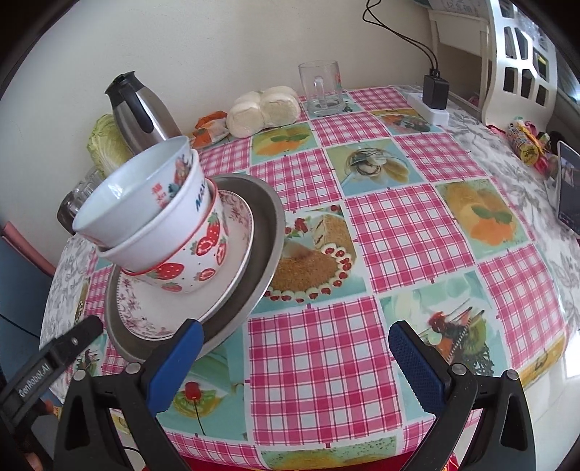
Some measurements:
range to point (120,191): 153 mm
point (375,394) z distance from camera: 143 mm
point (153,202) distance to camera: 110 mm
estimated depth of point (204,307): 175 mm
